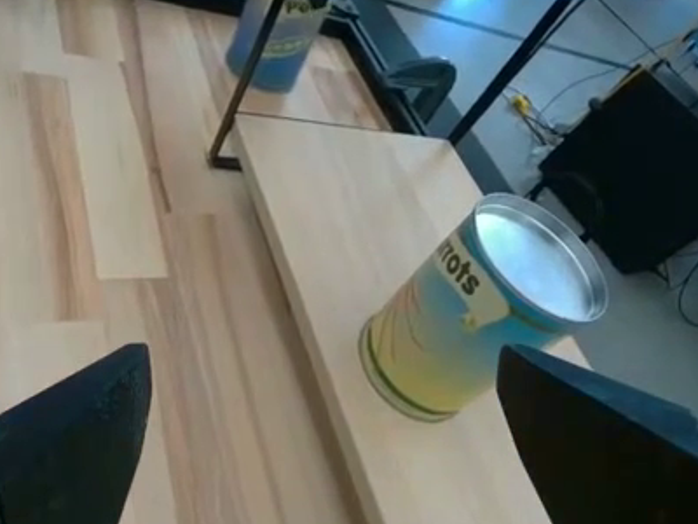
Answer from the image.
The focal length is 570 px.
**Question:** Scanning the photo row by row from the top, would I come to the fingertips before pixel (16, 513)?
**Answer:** Yes.

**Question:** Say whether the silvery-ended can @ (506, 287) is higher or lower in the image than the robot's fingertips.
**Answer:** The silvery-ended can @ (506, 287) is higher in the image.

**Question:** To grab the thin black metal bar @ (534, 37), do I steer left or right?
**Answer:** Going by the photo, right.

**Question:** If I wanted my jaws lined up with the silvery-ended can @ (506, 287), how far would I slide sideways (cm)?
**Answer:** Approximately 7.9 cm to the right.

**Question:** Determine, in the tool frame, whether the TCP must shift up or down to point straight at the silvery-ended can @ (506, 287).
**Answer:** It's down in the gripper's frame.

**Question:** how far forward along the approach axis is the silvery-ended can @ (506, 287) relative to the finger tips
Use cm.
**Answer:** 11.0 cm ahead.

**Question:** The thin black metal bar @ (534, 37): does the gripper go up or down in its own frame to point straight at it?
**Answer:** The gripper should go up.

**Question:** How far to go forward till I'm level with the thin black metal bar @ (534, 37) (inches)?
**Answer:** 13.5 in more.

